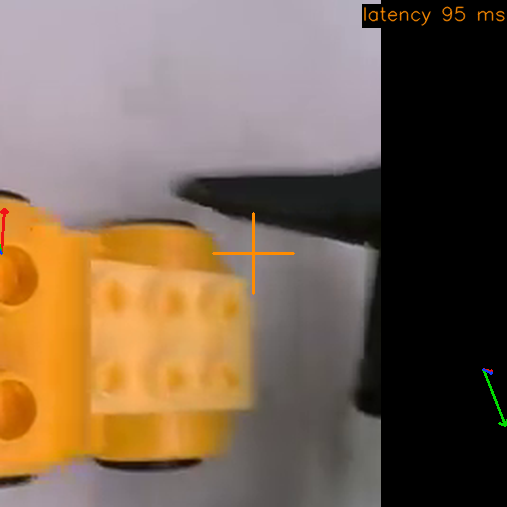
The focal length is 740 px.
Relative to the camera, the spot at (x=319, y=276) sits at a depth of 259 millimeters.
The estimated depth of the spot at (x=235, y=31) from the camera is 246 millimeters.
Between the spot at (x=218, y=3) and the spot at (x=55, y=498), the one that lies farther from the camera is the spot at (x=218, y=3).
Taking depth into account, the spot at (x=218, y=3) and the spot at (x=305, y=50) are 42 millimeters apart.
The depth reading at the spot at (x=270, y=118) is 253 millimeters.
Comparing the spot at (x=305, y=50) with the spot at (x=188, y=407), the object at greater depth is the spot at (x=305, y=50).
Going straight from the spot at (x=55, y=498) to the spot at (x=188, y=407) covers 49 millimeters.
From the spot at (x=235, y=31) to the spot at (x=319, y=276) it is 85 millimeters.
